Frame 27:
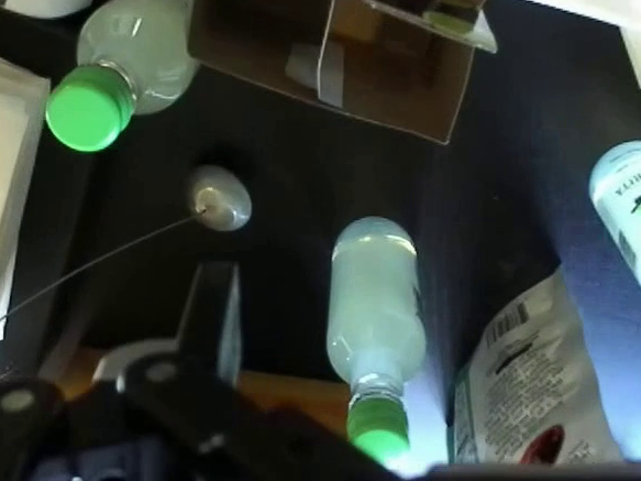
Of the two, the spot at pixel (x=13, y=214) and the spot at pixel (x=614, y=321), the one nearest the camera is the spot at pixel (x=13, y=214).
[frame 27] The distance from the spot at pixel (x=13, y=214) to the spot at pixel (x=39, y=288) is sixty-seven millimetres.
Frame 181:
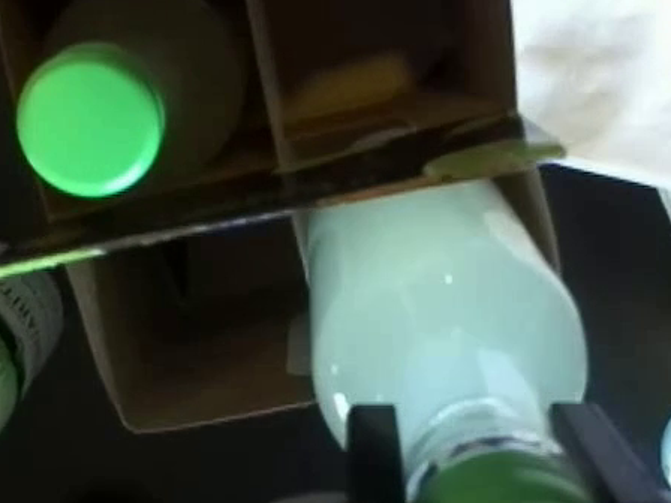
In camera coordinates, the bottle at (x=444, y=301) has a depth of one hundred seventy-seven millimetres.
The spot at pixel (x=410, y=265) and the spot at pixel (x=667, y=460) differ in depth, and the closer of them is the spot at pixel (x=410, y=265).
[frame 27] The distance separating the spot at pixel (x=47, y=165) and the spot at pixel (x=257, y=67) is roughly one hundred fifty millimetres.
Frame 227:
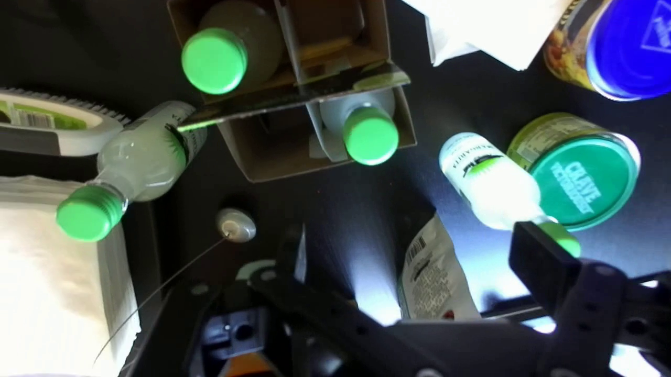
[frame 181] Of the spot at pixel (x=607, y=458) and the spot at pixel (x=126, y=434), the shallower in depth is the spot at pixel (x=607, y=458).
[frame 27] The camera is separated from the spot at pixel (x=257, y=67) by three hundred thirty-three millimetres.
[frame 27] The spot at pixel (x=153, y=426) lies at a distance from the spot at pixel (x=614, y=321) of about four hundred thirty-three millimetres.
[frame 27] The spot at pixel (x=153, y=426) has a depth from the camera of one hundred nine millimetres.
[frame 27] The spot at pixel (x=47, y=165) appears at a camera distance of four hundred twenty-one millimetres.
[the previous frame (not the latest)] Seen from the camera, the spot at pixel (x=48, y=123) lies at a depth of two hundred thirteen millimetres.
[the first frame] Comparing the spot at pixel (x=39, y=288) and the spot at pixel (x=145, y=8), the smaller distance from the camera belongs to the spot at pixel (x=145, y=8).
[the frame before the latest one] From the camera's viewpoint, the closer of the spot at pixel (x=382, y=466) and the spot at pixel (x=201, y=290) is the spot at pixel (x=382, y=466).
